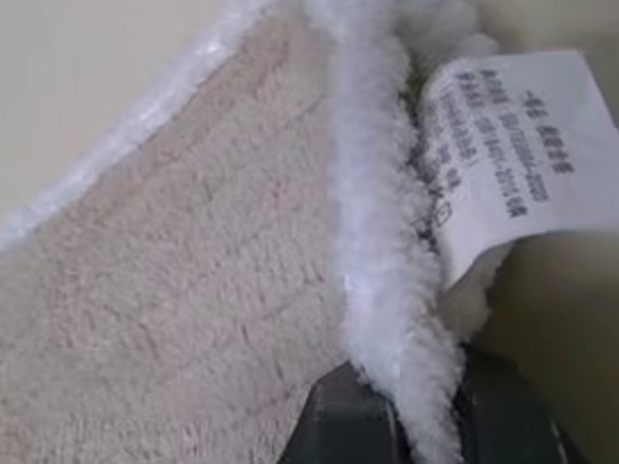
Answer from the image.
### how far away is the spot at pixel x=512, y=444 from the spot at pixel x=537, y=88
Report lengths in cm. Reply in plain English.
Roughly 3.8 cm in a straight line.

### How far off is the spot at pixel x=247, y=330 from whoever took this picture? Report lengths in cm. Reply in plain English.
Estimated at 10.7 cm.

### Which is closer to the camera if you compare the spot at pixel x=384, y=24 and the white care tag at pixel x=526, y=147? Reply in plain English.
Going with the white care tag at pixel x=526, y=147.

